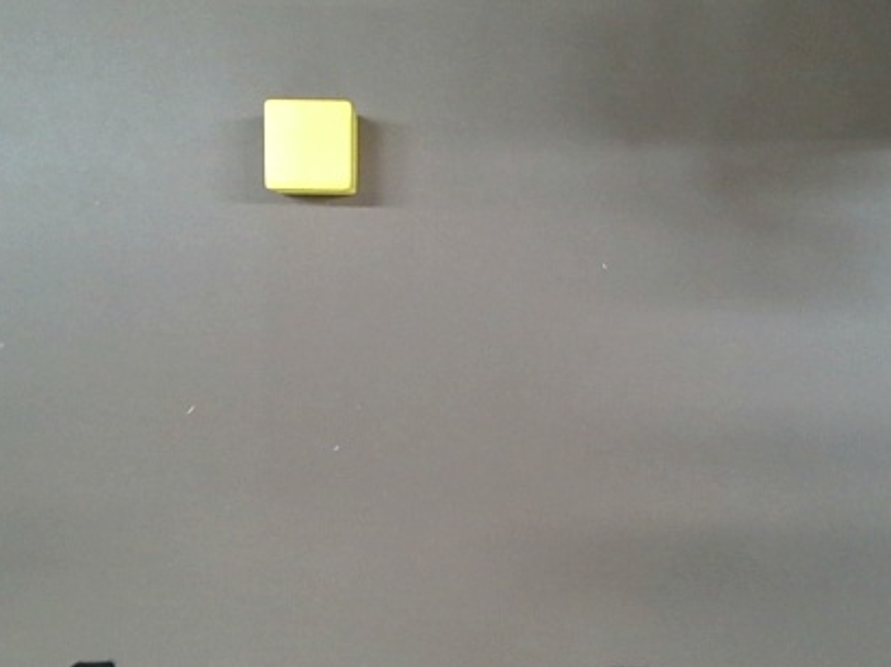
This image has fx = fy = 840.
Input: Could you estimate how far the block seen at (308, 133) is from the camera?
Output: 47.5 centimetres
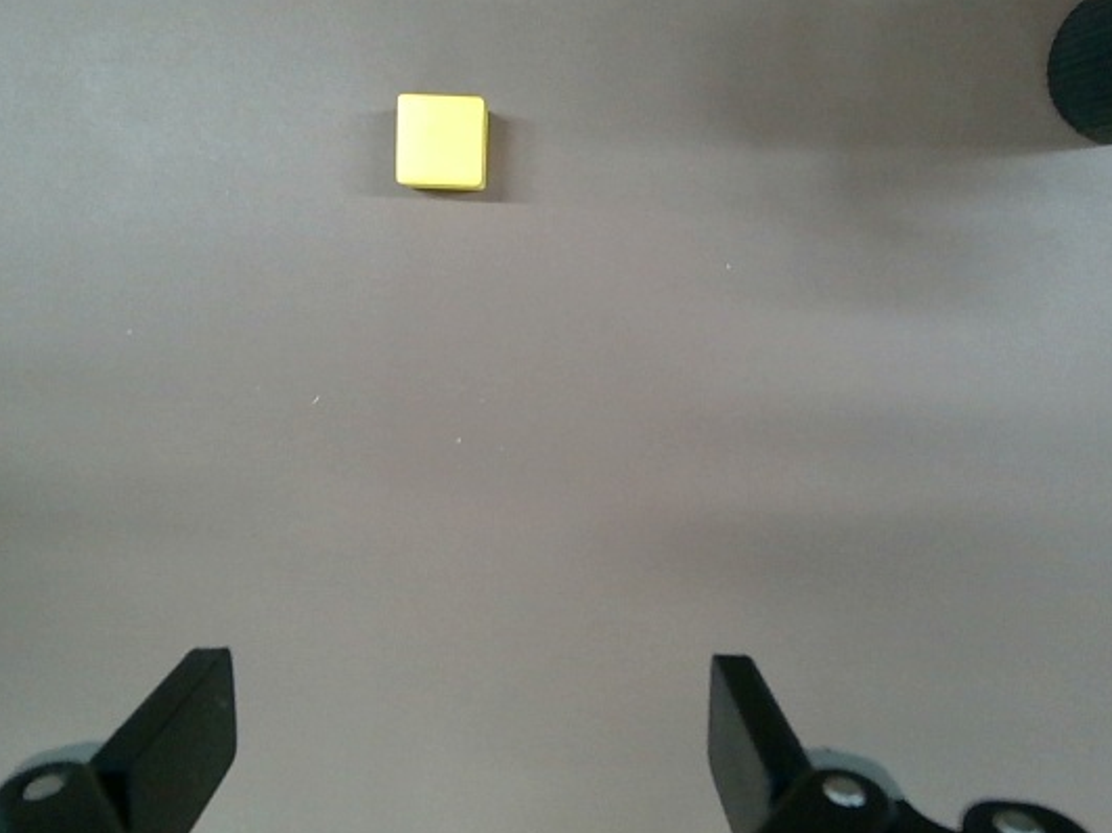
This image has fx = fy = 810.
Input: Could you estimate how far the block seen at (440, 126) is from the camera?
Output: 46.1 centimetres
